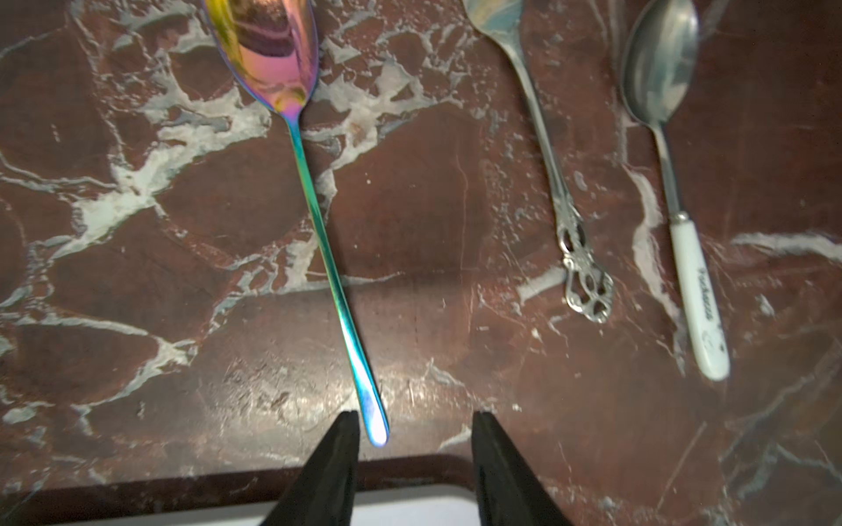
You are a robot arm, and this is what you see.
<question>distance from fingertips to the rainbow spoon near (318, 218)? Report lengths in centimeters.</question>
<answer>The Euclidean distance from the gripper fingertips to the rainbow spoon near (318, 218) is 9.0 centimetres.</answer>
